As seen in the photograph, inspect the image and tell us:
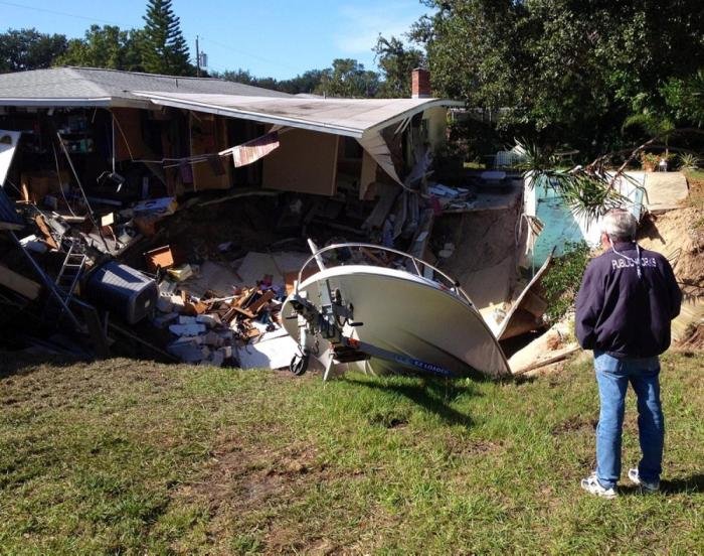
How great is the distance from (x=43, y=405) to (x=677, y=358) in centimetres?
605

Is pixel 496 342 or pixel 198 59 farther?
pixel 198 59

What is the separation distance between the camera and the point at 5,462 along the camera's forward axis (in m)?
3.89

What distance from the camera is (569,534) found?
3.13 m

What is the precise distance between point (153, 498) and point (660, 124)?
12043mm

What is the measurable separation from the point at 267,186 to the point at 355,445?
996 centimetres

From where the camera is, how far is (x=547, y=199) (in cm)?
1081

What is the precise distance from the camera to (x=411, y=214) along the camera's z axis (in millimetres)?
13602

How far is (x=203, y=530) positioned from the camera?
3252 millimetres

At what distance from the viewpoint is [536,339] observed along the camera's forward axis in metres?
8.70

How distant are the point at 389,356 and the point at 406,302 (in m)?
0.52

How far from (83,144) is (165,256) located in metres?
3.27

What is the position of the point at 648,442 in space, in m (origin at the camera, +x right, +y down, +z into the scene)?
(1.68, 0.93, 3.33)

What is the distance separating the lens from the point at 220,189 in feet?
42.2

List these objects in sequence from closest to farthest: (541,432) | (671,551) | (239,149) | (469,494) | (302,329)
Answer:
(671,551)
(469,494)
(541,432)
(302,329)
(239,149)

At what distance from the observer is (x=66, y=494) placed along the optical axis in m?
3.55

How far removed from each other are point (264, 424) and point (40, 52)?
85244 millimetres

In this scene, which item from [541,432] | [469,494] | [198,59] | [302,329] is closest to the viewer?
[469,494]

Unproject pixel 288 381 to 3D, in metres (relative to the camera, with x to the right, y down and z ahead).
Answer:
(-0.67, 1.08, 6.14)

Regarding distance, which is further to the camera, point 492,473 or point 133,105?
point 133,105

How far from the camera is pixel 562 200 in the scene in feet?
32.0

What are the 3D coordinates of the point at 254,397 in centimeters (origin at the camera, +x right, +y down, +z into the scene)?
(-90, 110, 541)

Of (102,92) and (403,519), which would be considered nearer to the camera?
(403,519)
